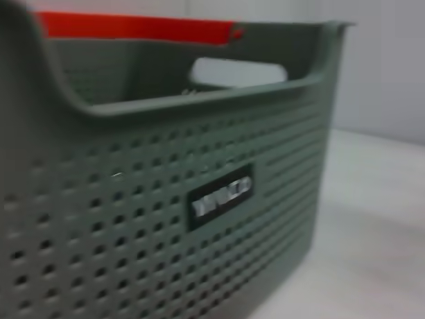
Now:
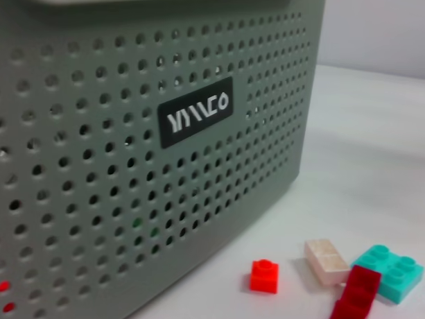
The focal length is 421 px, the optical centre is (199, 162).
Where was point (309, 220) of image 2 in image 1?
[325, 296]
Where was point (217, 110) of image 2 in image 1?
[239, 193]
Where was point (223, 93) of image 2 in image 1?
[245, 177]
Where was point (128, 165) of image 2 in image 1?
[156, 249]
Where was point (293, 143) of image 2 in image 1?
[307, 218]
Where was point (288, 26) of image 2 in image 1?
[301, 113]
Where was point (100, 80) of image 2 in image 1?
[135, 174]
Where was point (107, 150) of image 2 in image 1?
[137, 236]
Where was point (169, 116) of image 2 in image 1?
[195, 202]
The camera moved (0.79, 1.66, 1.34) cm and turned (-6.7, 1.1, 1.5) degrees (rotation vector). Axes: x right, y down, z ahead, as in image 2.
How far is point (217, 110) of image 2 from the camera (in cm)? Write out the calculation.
Match in image 1: (239, 193)
Lens distortion: small
Corrected for the turn = (239, 193) rotated by (6.7, -1.1, -1.5) degrees = (231, 143)
Shift in y = 143 − 110 = 33 px
Pixels from centre = 143 − 162 = -19 px
Depth = (focal length × move down − pixels from centre × move ahead) ÷ shift = (421 × 1.66 − (-19) × 1.34) ÷ 33 = (698.86 − (-25.46)) ÷ 33 = 724.32 ÷ 33 = 21.9 cm
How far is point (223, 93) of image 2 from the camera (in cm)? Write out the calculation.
Match in image 1: (245, 177)
Lens distortion: small
Corrected for the turn = (245, 177) rotated by (6.7, -1.1, -1.5) degrees = (237, 127)
Shift in y = 127 − 93 = 34 px
Pixels from centre = 127 − 162 = -35 px
Depth = (focal length × move down − pixels from centre × move ahead) ÷ shift = (421 × 1.66 − (-35) × 1.34) ÷ 34 = (698.86 − (-46.9)) ÷ 34 = 745.76 ÷ 34 = 21.9 cm
